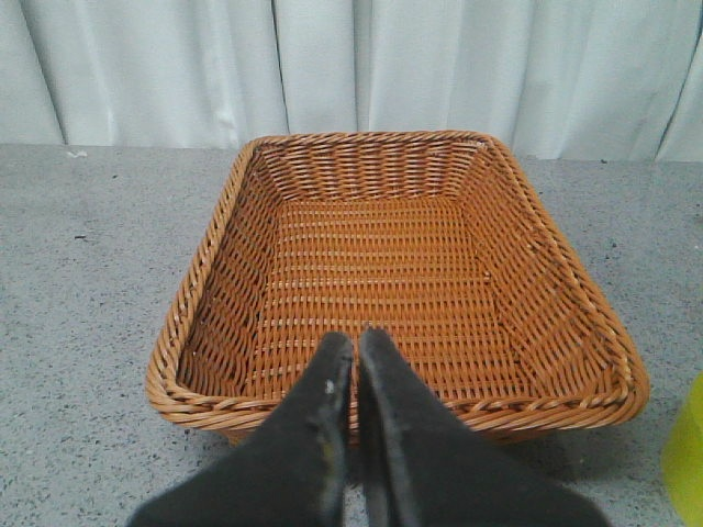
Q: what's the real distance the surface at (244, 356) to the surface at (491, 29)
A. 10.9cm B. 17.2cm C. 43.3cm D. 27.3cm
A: C
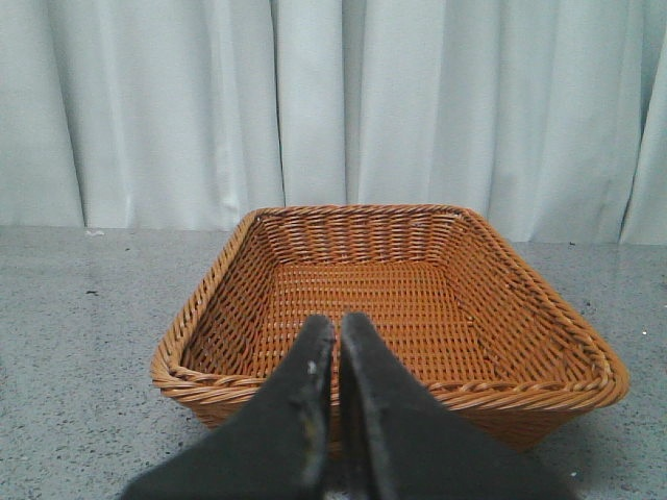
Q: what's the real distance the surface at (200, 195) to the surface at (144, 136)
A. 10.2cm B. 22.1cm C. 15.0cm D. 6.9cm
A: A
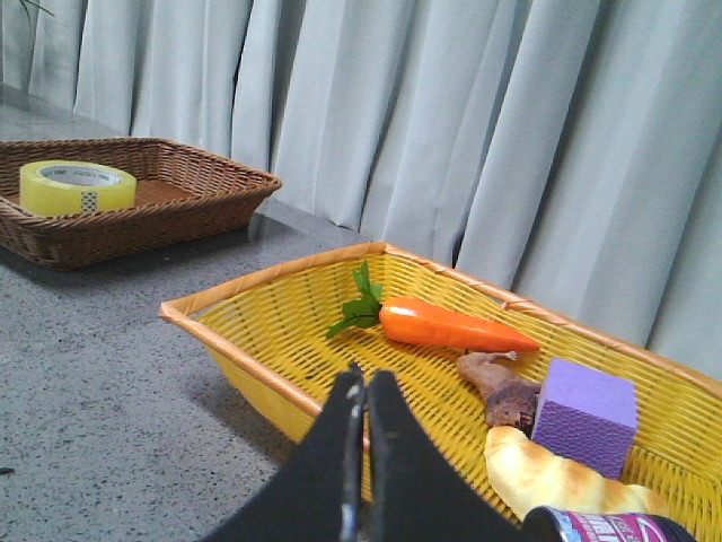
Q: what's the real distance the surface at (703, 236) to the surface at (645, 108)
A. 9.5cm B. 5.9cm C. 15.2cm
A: C
